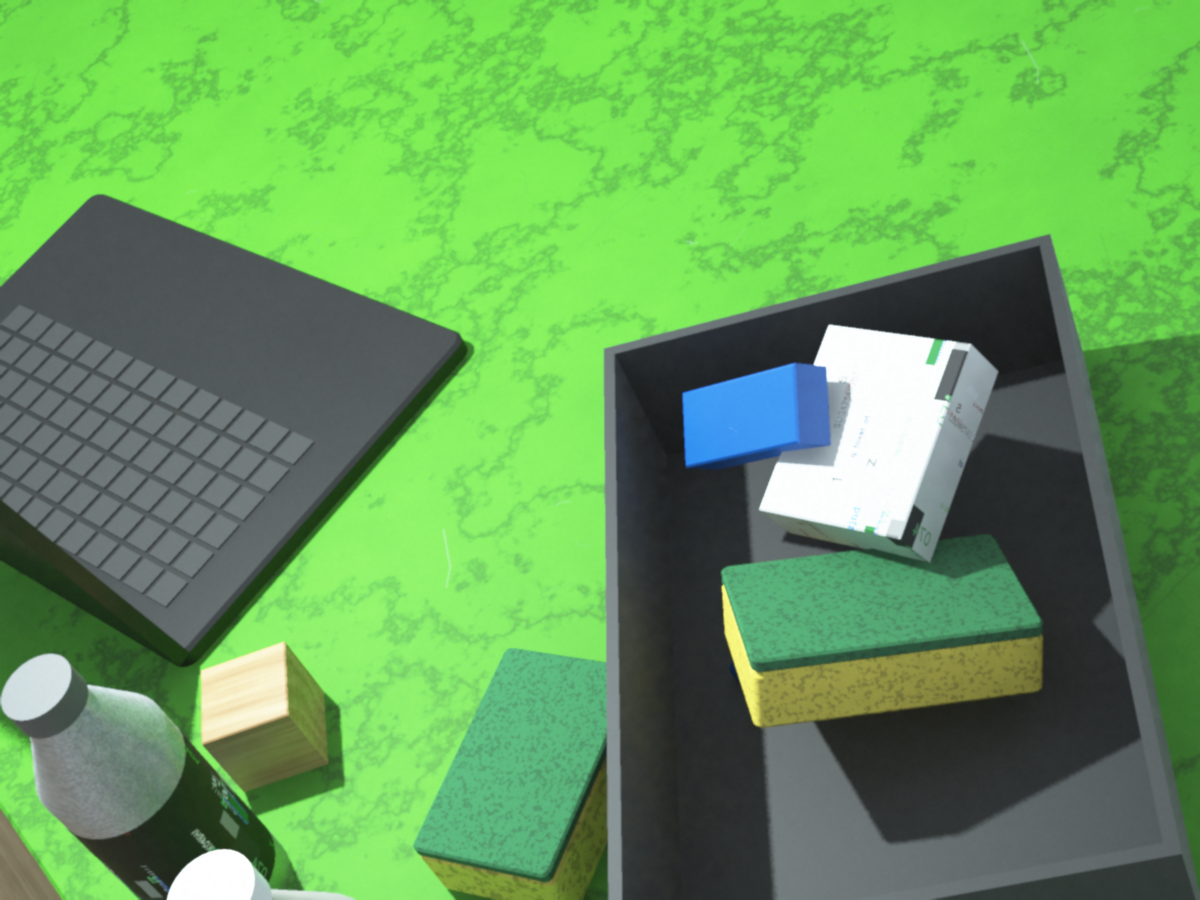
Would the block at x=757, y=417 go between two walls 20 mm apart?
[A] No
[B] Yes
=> [A]
